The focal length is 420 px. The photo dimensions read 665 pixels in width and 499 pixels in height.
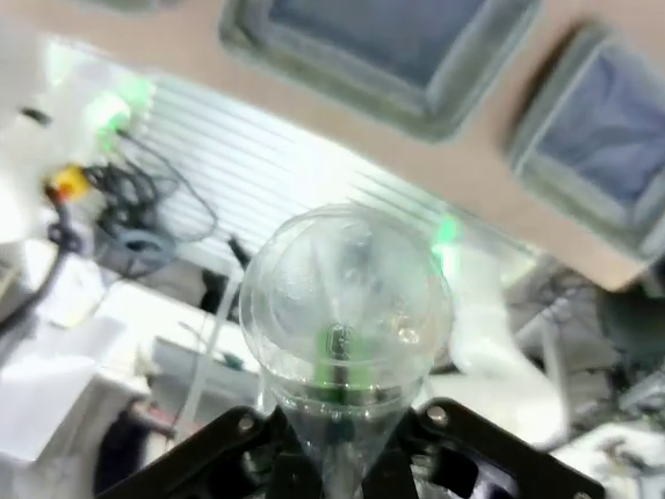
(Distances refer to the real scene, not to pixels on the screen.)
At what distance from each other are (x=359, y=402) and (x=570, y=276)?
208.8cm

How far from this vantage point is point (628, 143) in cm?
46.9

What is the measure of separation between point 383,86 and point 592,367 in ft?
8.097

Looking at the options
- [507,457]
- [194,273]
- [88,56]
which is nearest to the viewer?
[507,457]

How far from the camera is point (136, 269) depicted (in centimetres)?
94.0

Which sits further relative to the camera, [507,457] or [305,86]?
[305,86]

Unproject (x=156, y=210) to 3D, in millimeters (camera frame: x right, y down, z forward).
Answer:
(-377, -83, 857)

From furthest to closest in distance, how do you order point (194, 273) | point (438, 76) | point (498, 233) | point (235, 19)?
point (194, 273) > point (498, 233) > point (438, 76) > point (235, 19)

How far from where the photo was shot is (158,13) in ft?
1.467

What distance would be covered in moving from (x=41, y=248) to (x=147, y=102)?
0.493 m

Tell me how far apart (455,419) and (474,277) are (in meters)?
0.683

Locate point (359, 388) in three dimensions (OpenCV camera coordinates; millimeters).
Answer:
(6, 32, 96)

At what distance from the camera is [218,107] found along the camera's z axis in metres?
0.685

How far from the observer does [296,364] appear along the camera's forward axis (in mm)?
99

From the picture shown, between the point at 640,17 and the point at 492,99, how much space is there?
0.231 metres

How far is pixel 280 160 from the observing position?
2.454ft

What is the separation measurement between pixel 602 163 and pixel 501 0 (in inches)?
10.66

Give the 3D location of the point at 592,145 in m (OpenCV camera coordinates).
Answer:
(0.349, -0.139, 0.485)

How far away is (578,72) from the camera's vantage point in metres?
0.370

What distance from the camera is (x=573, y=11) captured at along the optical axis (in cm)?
37.8

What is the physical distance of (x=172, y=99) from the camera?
679 millimetres

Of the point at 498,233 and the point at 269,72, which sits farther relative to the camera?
the point at 498,233
